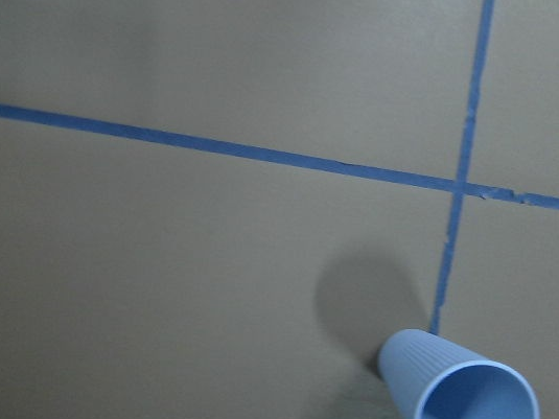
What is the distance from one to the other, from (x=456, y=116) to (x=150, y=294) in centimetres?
28.6

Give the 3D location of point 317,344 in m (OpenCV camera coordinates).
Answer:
(0.031, 0.112, 0.403)

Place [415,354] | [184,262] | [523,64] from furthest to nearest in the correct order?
[523,64] > [184,262] > [415,354]

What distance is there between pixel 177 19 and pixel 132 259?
0.188m

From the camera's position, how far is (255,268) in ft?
1.284

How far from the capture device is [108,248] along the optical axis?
1.228ft

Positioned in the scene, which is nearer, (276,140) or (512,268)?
(276,140)

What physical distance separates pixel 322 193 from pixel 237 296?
10.7cm

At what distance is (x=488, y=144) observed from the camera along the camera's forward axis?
41.1cm

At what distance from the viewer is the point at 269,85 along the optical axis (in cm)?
38.3

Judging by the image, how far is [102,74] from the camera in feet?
1.199

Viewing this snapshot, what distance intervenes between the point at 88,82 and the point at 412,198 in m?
0.271

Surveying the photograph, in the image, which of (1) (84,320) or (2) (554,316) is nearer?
(1) (84,320)

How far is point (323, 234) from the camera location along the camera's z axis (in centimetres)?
39.7

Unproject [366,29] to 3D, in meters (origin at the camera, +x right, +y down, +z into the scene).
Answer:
(0.068, -0.142, 0.391)

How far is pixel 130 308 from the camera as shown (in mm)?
380

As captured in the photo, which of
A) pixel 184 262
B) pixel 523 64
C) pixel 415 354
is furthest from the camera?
pixel 523 64

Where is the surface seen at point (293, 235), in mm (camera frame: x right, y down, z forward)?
(11, 21, 394)

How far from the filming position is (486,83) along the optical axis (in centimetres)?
40.8

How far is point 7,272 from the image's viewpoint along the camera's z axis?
1.197 ft

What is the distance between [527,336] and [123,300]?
0.344 meters

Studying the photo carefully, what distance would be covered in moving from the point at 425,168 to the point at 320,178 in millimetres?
89

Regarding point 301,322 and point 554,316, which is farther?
point 554,316
